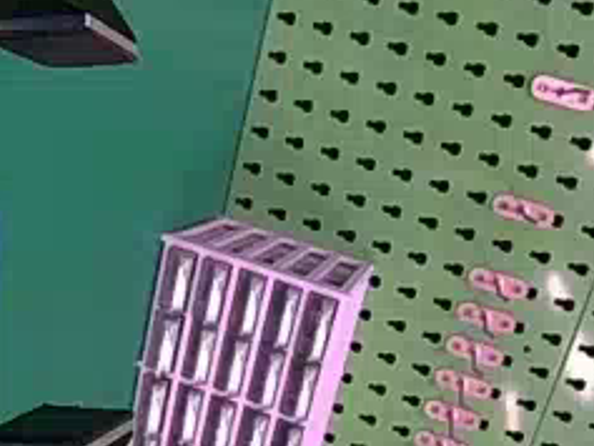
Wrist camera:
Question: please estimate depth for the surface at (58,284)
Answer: 0.490 m

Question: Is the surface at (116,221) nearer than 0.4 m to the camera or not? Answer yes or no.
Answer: no

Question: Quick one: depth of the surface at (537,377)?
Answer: 0.670 m

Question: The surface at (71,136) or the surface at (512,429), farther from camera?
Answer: the surface at (512,429)

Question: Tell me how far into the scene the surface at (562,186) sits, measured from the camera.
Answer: 0.617 m

